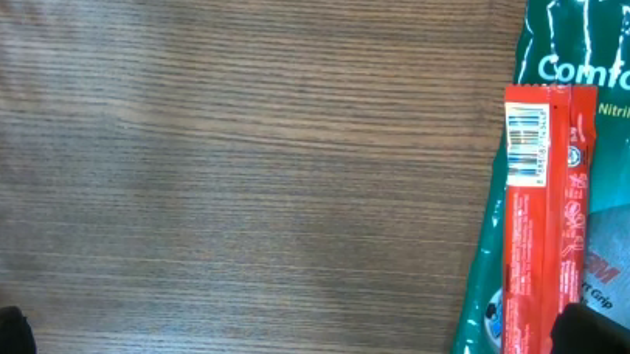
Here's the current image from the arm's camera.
Operator question: how far should I jog the arm left/right and up/down to center on the barcode strip at pixel x=528, y=117? I need it in mm. A rough figure will do.
right 90, up 1
How far forward along the gripper's axis does the barcode strip at pixel x=528, y=117 sit relative to the gripper's fingertips? I need it in mm. A rough figure will do. Just the number.
110
